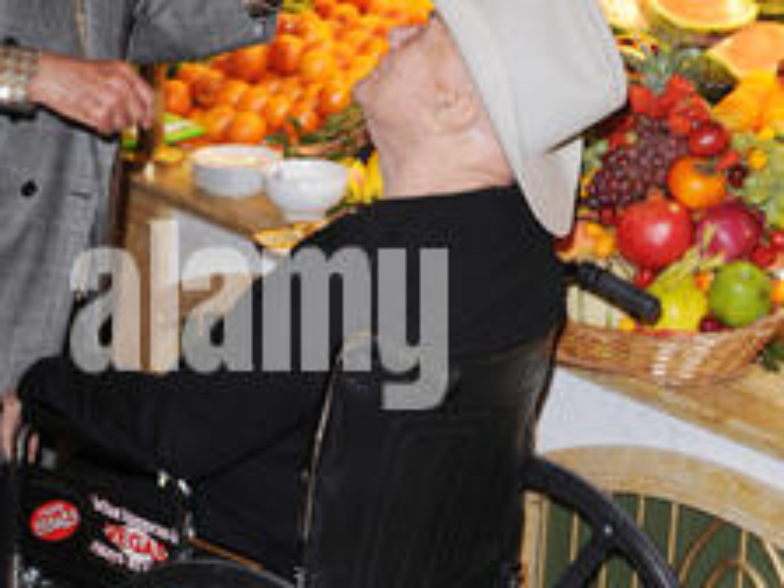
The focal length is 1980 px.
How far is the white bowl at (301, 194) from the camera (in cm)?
384.4
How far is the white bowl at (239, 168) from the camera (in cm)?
404.7
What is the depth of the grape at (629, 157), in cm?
340.8
